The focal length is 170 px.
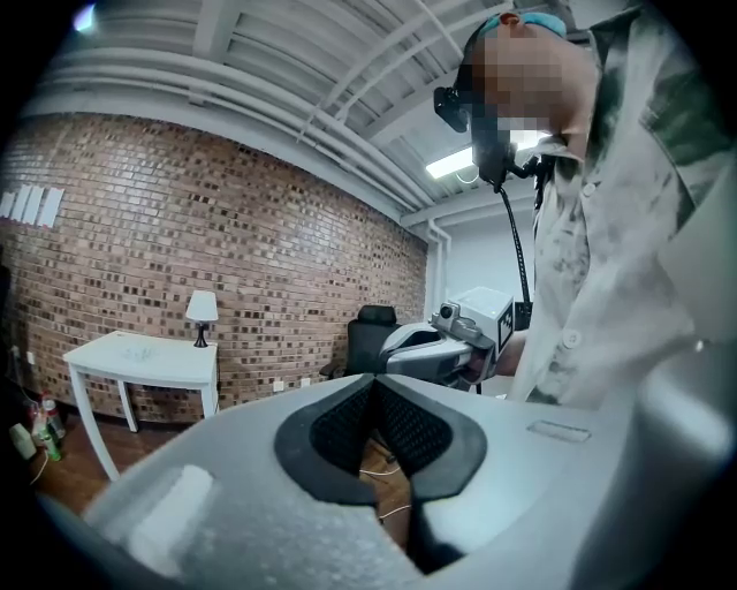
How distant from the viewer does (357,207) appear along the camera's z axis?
1838mm

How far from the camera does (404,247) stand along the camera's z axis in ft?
8.021

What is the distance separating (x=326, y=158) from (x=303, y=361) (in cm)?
202.3

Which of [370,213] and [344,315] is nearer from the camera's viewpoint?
[344,315]

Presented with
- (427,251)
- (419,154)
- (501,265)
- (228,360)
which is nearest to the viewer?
(228,360)

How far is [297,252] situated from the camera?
1.399 m

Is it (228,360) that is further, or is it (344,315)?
(344,315)

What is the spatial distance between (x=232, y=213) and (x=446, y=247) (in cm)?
253.9

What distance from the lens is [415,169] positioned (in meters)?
1.927

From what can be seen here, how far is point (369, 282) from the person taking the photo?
77.40 inches

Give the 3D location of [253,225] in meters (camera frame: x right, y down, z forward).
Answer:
(-0.889, -0.523, 1.140)

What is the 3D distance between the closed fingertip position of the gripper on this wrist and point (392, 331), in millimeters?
1388

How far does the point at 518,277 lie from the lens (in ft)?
5.680

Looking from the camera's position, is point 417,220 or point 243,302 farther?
point 417,220

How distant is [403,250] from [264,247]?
1799 mm

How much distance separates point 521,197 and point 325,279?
224.5cm

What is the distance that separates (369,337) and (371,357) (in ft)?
0.578

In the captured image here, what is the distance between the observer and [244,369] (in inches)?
43.09

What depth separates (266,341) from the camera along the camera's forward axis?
4.019 ft

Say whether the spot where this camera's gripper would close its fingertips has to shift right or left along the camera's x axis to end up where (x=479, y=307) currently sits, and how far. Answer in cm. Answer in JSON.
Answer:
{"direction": "right", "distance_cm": 13.2}

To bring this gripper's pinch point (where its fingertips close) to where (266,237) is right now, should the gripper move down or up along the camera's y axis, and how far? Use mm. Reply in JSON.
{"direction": "up", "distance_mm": 489}

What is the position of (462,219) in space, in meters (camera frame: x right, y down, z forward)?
(1.203, -0.962, 2.009)

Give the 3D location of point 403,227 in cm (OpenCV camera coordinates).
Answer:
(49.1, -95.9, 241.6)

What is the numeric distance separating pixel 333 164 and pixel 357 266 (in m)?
1.154

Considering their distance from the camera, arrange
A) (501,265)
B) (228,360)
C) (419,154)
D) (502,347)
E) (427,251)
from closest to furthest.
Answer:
(502,347) → (228,360) → (419,154) → (501,265) → (427,251)

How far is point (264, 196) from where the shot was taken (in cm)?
117.0

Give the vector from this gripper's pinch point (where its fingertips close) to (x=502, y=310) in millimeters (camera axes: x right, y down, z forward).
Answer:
(153, -32, 70)
